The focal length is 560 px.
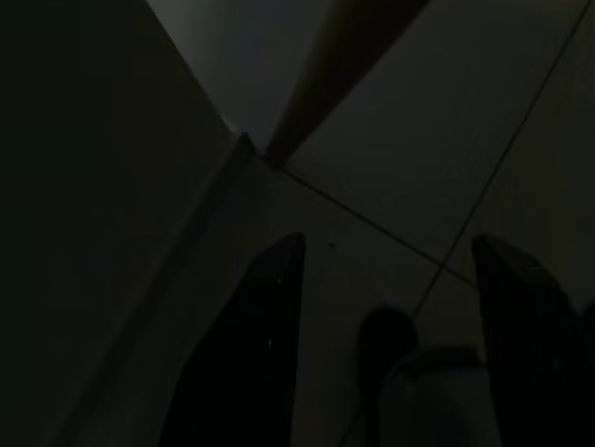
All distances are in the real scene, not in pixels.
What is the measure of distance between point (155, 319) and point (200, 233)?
0.11 meters

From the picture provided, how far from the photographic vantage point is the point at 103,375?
0.64 metres

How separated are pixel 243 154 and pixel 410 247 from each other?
228 millimetres

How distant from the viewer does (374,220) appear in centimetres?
66.7

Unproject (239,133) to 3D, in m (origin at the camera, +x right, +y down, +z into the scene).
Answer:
(-0.061, -0.096, 0.596)

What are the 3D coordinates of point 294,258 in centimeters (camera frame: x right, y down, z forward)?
(0.0, 0.6, 10.2)

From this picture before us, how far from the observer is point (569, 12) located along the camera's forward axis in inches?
26.69

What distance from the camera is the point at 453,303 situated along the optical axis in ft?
2.16

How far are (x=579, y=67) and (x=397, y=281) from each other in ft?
1.20

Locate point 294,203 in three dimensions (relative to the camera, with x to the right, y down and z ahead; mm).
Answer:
(-3, -25, 670)

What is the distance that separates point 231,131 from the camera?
59.0cm

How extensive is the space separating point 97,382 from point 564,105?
647 millimetres

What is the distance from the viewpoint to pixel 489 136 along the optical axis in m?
0.67

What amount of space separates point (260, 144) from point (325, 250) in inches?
5.88

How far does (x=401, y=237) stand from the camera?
66.5 centimetres

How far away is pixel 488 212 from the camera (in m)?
0.67

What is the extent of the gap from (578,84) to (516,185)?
0.522 feet

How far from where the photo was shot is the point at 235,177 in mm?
668
